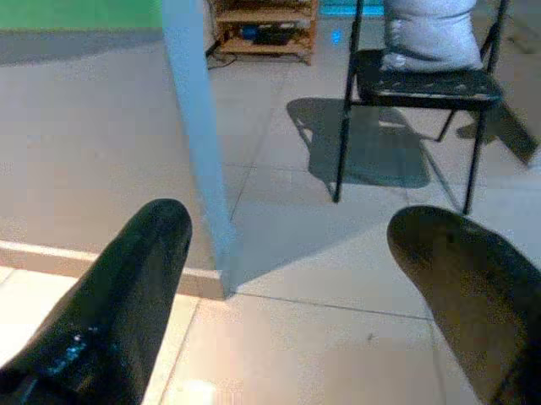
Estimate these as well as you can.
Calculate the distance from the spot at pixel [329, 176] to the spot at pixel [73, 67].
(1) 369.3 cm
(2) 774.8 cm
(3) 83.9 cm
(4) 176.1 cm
(3)

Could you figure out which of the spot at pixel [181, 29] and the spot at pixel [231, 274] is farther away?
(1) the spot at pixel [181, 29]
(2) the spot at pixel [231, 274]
(2)

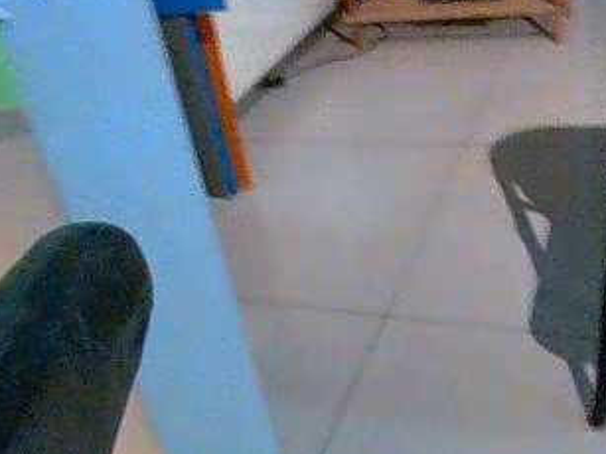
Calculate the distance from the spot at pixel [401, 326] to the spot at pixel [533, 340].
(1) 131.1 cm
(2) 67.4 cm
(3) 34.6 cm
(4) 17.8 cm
(4)

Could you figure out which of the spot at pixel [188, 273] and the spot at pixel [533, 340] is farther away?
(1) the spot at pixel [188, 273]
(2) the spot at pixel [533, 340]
(2)

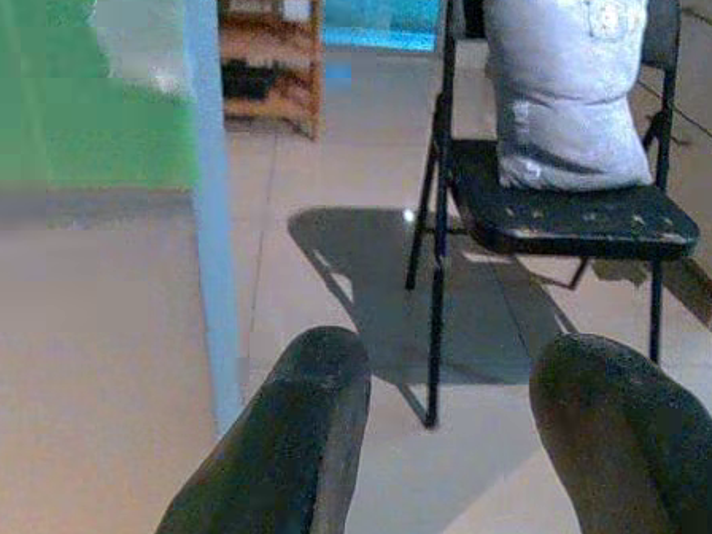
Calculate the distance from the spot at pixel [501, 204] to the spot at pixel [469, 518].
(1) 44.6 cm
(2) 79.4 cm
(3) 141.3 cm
(1)

